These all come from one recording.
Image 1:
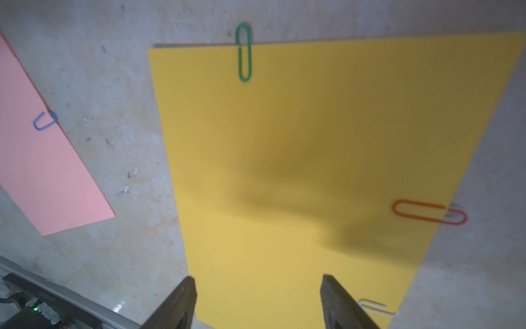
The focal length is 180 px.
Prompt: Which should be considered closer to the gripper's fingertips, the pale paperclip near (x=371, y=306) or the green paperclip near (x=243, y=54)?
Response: the pale paperclip

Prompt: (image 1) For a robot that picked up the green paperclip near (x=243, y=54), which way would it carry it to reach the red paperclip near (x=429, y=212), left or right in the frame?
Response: right

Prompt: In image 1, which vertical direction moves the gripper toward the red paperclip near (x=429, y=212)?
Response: up

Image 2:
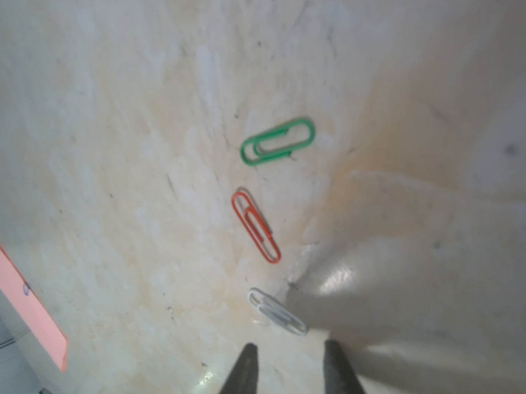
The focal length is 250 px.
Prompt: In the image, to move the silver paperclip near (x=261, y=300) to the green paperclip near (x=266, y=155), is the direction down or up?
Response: up

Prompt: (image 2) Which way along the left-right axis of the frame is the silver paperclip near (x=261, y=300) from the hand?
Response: left

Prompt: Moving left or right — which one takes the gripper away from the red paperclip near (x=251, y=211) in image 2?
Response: right

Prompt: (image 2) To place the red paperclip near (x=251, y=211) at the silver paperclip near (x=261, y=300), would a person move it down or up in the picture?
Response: down

